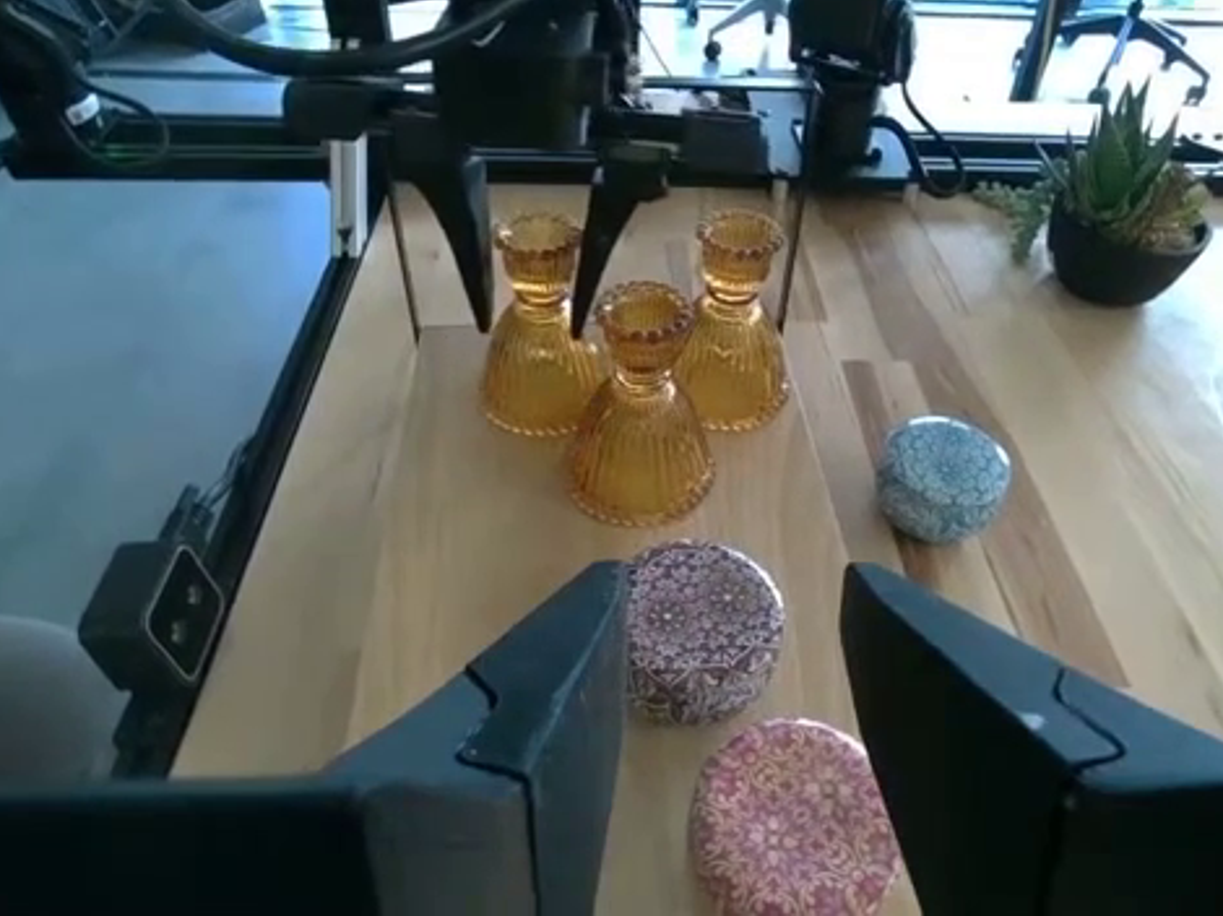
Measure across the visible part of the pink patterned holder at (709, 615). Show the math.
True size ~ 6.2 cm
Edges: (705, 545), (705, 722)
Size in the image = 722 - 545 = 177 px
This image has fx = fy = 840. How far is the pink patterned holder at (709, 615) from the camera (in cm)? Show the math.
Distance = focal length * true size / size in the image = 840 * 6.2 / 177 = 29.4 cm
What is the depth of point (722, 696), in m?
0.281
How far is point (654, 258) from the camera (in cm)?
60.9
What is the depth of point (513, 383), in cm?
40.0
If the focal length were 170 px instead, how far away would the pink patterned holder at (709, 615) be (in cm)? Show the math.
Distance = focal length * true size / size in the image = 170 * 6.2 / 177 = 6.0 cm
